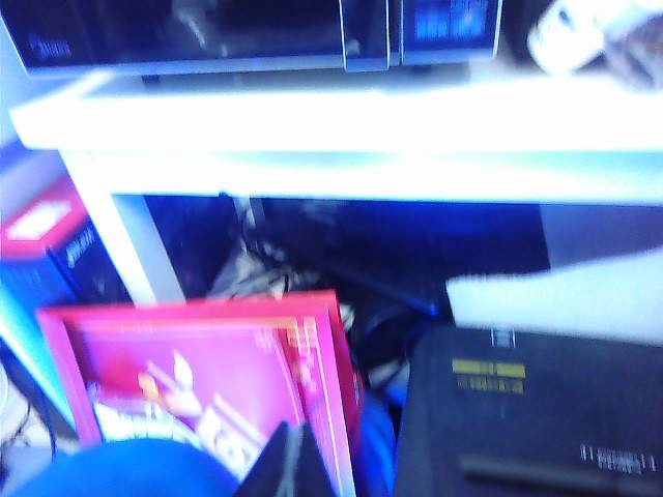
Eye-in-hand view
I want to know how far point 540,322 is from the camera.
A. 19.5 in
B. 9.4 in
A
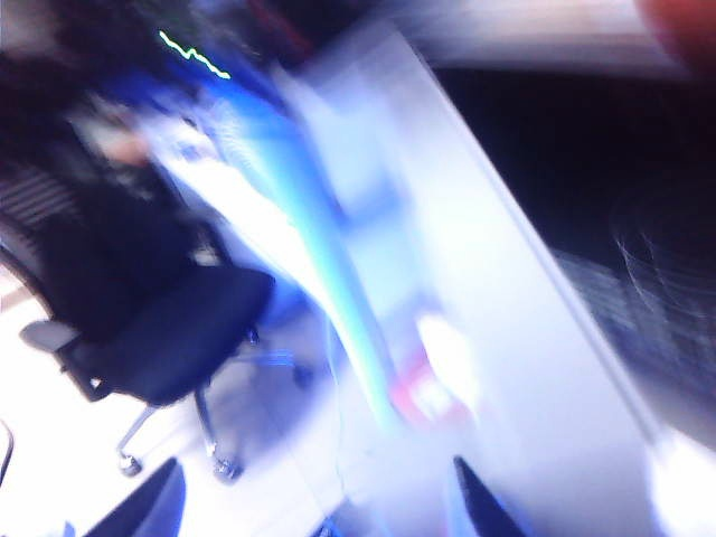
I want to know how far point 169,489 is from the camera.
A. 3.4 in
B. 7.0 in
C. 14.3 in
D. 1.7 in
A
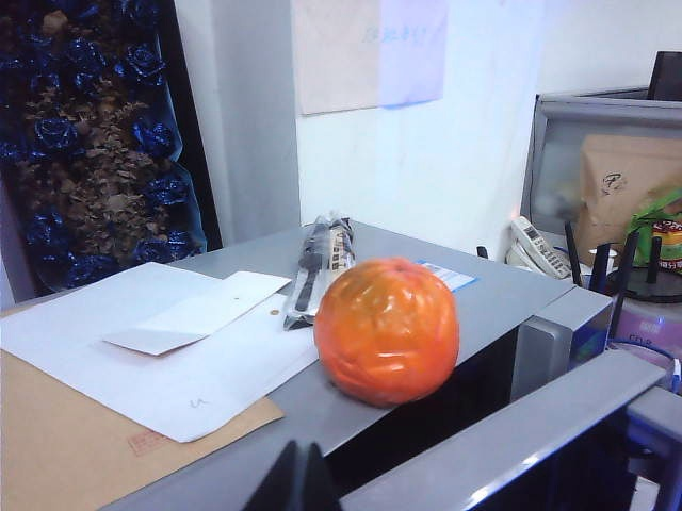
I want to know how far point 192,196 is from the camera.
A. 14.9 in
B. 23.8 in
B
